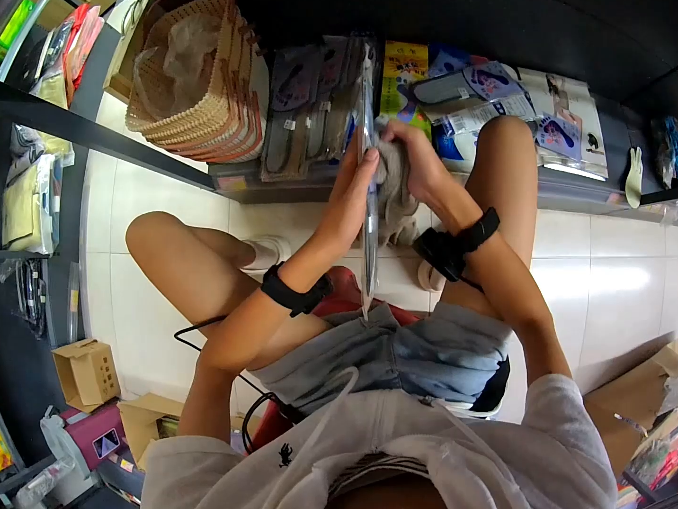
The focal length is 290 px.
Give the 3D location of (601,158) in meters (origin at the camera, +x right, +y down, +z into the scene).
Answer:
(0.645, -0.233, 0.468)

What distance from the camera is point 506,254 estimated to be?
289 mm

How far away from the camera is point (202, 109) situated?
0.339m

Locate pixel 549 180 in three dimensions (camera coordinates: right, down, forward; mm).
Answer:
(494, -172, 539)

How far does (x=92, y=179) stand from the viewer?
903 millimetres

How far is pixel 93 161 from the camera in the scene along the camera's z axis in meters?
0.902

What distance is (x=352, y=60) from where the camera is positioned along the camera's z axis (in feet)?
1.594

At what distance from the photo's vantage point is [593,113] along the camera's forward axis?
18.18 inches

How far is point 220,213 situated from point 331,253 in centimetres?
70.8

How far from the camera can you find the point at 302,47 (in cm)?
52.4

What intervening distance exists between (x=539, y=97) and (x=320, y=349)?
2.294 ft

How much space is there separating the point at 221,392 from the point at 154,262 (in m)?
0.191

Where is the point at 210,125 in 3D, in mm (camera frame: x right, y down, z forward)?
(-198, -197, 387)

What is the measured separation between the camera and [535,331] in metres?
0.267

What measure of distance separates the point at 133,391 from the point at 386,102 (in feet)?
4.368

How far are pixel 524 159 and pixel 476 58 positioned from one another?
365mm

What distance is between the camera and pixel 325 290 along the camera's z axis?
1.184 feet
